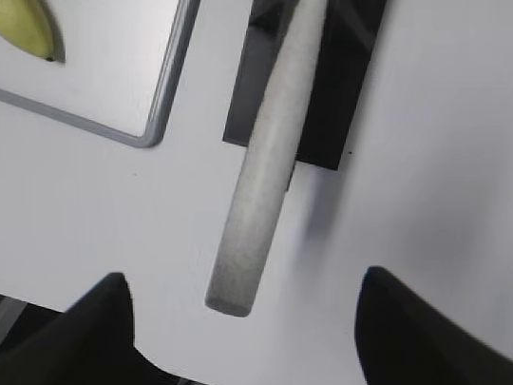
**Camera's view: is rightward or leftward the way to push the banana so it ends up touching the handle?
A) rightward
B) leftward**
A) rightward

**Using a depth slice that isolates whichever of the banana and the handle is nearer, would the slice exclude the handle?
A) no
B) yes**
A) no

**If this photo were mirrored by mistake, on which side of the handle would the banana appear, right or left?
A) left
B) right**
B) right

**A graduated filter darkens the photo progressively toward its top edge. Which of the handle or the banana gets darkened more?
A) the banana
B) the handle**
A) the banana

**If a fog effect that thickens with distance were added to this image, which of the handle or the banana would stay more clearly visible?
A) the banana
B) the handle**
B) the handle

